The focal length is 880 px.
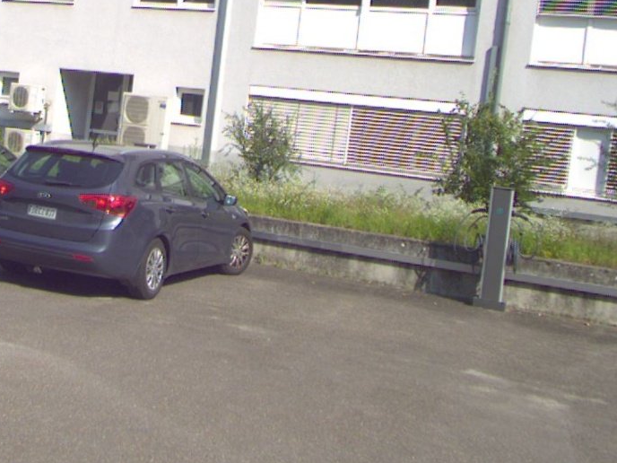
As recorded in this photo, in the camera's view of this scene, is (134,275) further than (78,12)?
No

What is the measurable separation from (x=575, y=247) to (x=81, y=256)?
273 inches

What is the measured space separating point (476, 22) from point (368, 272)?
7.08 meters

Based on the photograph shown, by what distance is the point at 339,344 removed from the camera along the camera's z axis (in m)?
8.27

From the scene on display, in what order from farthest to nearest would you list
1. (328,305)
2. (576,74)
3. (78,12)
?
(78,12) → (576,74) → (328,305)

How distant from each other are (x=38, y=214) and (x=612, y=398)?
5.20m

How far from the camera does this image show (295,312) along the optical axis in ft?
31.2

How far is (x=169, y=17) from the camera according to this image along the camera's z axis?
61.8 ft

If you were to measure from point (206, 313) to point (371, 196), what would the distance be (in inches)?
299

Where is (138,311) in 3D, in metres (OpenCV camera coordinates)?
(-1.56, 0.73, 8.16)

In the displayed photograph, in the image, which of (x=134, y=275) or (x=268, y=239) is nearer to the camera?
(x=134, y=275)

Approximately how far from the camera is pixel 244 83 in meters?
18.6

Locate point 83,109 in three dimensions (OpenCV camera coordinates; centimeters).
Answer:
(-541, -283, 2094)

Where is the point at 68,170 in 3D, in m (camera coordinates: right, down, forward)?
(-2.56, -0.61, 9.25)

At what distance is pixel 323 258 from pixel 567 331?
10.6 feet

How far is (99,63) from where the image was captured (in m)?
19.3

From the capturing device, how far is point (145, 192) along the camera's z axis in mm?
8712

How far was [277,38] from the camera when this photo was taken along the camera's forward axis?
18.5 m

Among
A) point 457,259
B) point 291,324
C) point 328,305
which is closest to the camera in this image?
point 291,324

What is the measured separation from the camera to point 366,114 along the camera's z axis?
59.5ft

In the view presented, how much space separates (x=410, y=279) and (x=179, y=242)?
13.3ft

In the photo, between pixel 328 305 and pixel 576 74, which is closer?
pixel 328 305

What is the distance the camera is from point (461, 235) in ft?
41.9
